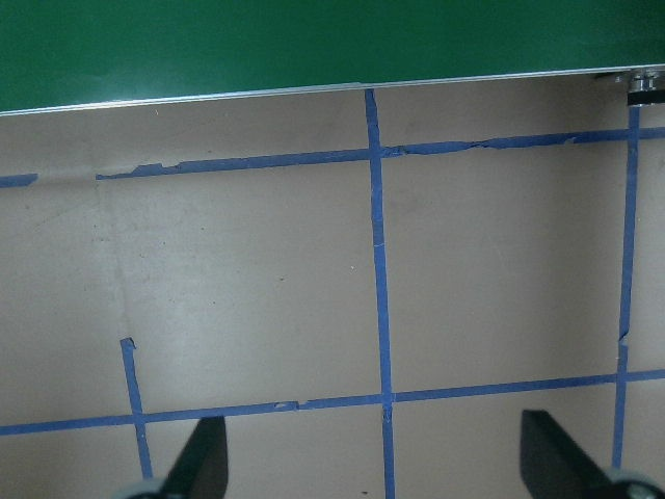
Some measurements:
what is distance between the point at (32, 23) and the point at (546, 131)
Answer in centimeters.
42cm

Roughly how far is the point at (77, 238) from the point at (156, 430) in the actual scene? Answer in centimeters.
20cm

Can you estimate how far the point at (227, 276) is from the point at (411, 57)? Answer in centimeters.
25cm

From this vantage point, how far off is the point at (227, 276)? Answer in centimeters.
45cm

